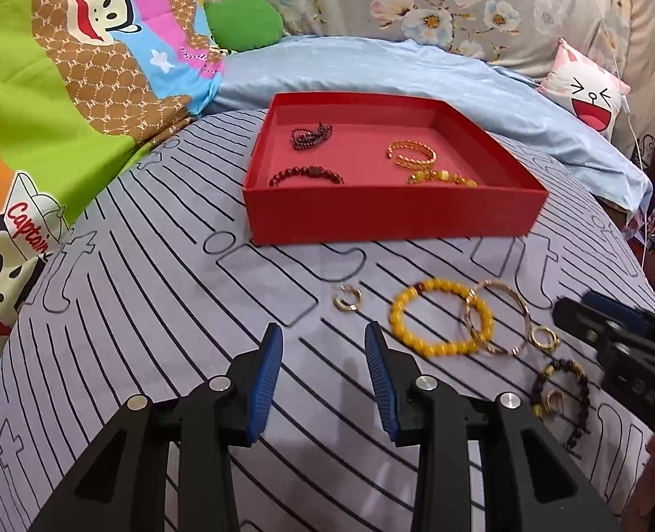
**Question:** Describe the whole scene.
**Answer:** A red open box holding several bracelets sits on a pale cloth with black lines, with more bracelets and rings lying in front of it. Black gripper jaws with blue pads reach in from the bottom, and part of another gripper shows at the right. Behind are colourful bedding, a light blue sheet, floral fabric and a couple of cushions.

**Question:** The surface at 249,118 is how far from the red box at 392,214?
**Answer:** Around 0.318 meters.

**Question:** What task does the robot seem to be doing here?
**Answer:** It seems to be sorting jewellery between the open box and the cloth surface.

**Question:** For this image, determine the depth of the red box at 392,214.
**Answer:** Around 0.187 meters.

**Question:** How far off is the surface at 174,104 from whoever took this picture?
**Answer:** Around 0.344 meters.

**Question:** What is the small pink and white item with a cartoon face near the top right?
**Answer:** A small cushion

